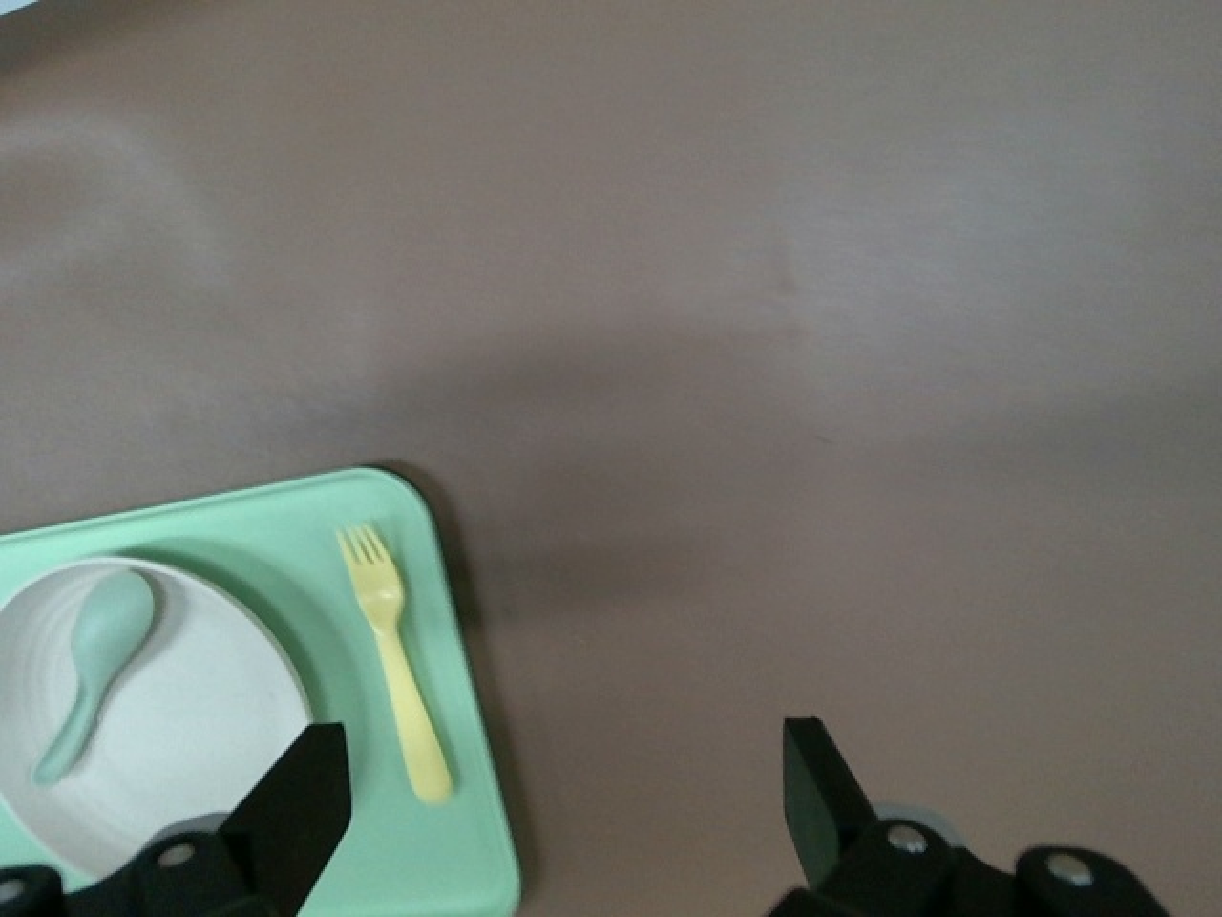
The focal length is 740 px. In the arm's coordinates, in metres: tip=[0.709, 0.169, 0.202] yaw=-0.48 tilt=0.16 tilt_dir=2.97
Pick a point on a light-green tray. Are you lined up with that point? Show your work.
Light-green tray: at (413, 858)
Where the gripper would land: (653, 513)
Gap right in the image ≈ -0.136 m
Gap up in the image ≈ -0.200 m
Image right, in the arm's axes = (cos(yaw), sin(yaw)) = (cos(-0.48), sin(-0.48)) = (0.887, -0.462)
Image up, in the arm's axes = (-sin(yaw), cos(yaw)) = (0.462, 0.887)
Move = gap right × image right + gap up × image up = -0.136 × (0.887, -0.462) + (-0.200) × (0.462, 0.887) = (-0.213, -0.115) m
Goal = tip + move = (0.709, 0.169) + (-0.213, -0.115) = (0.496, 0.054) m
Distance to move = √((-0.213)² + (-0.115)²) = 0.242 m
Lined up (within 0.02 m)? 0.242 ≥ 0.02, so no
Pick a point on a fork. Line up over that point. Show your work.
Fork: at (371, 568)
Where the gripper would land: (653, 513)
Gap right in the image ≈ -0.146 m
Gap up in the image ≈ -0.030 m
Image right, in the arm's axes = (cos(yaw), sin(yaw)) = (cos(-0.48), sin(-0.48)) = (0.887, -0.462)
Image up, in the arm's axes = (-sin(yaw), cos(yaw)) = (0.462, 0.887)
Move = gap right × image right + gap up × image up = -0.146 × (0.887, -0.462) + (-0.030) × (0.462, 0.887) = (-0.143, 0.041) m
Goal = tip + move = (0.709, 0.169) + (-0.143, 0.041) = (0.566, 0.210) m
Distance to move = √((-0.143)² + 0.041²) = 0.149 m
Lined up already (within 0.02 m)? 0.149 ≥ 0.02, so no
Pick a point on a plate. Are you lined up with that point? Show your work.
Plate: at (205, 707)
Where the gripper would land: (653, 513)
Gap right in the image ≈ -0.251 m
Gap up in the image ≈ -0.114 m
Image right, in the arm's axes = (cos(yaw), sin(yaw)) = (cos(-0.48), sin(-0.48)) = (0.887, -0.462)
Image up, in the arm's axes = (-sin(yaw), cos(yaw)) = (0.462, 0.887)
Move = gap right × image right + gap up × image up = -0.251 × (0.887, -0.462) + (-0.114) × (0.462, 0.887) = (-0.275, 0.015) m
Goal = tip + move = (0.709, 0.169) + (-0.275, 0.015) = (0.434, 0.184) m
Distance to move = √((-0.275)² + 0.015²) = 0.275 m
Lined up (within 0.02 m)? 0.275 ≥ 0.02, so no
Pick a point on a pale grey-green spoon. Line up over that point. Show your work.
Pale grey-green spoon: at (111, 629)
Where the gripper would land: (653, 513)
Gap right in the image ≈ -0.279 m
Gap up in the image ≈ -0.059 m
Image right, in the arm's axes = (cos(yaw), sin(yaw)) = (cos(-0.48), sin(-0.48)) = (0.887, -0.462)
Image up, in the arm's axes = (-sin(yaw), cos(yaw)) = (0.462, 0.887)
Move = gap right × image right + gap up × image up = -0.279 × (0.887, -0.462) + (-0.059) × (0.462, 0.887) = (-0.275, 0.077) m
Goal = tip + move = (0.709, 0.169) + (-0.275, 0.077) = (0.434, 0.246) m
Distance to move = √((-0.275)² + 0.077²) = 0.286 m
Lined up already (within 0.02 m)? 0.286 ≥ 0.02, so no
